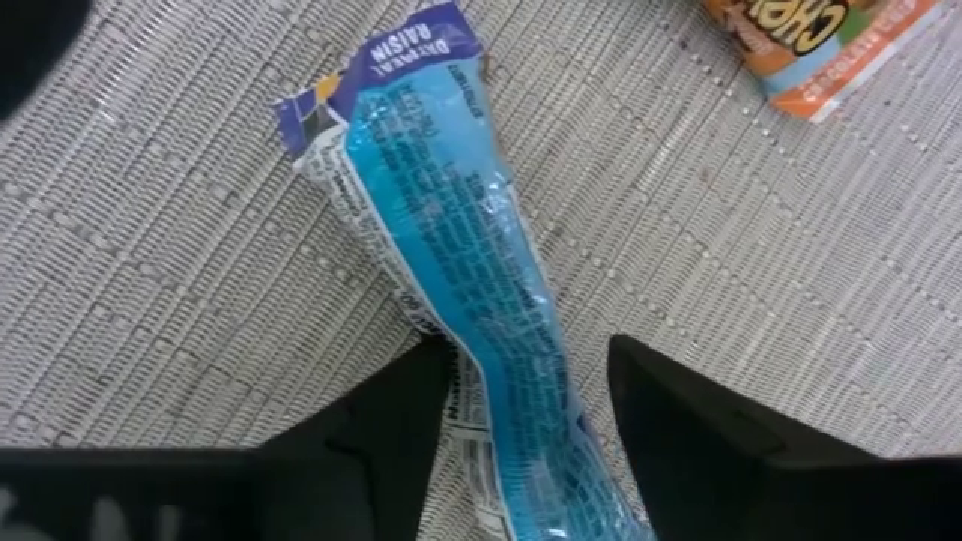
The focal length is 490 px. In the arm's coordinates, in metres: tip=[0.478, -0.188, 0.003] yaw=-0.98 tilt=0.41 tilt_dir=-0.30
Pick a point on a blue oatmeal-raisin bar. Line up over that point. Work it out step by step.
Blue oatmeal-raisin bar: pixel (450, 301)
Spot straight below the gripper: (530, 360)
Offset right in the picture: about -0.022 m
Offset up in the picture: about 0.017 m
Picture right, in the arm's axes = (cos(yaw), sin(yaw)) = (cos(-0.98), sin(-0.98)) = (0.557, -0.830)
Picture up, in the arm's axes = (-sin(yaw), cos(yaw)) = (0.830, 0.557)
Move = offset right * picture right + offset up * picture up = -0.022 * (0.557, -0.830) + 0.017 * (0.830, 0.557) = (0.002, 0.028) m
Target = tip + move = (0.478, -0.188) + (0.002, 0.028) = (0.480, -0.160) m
Distance to move = sqrt(0.002^2 + 0.028^2) = 0.028 m
Lined up to begin with (within 0.02 m)? 0.028 >= 0.02, so no
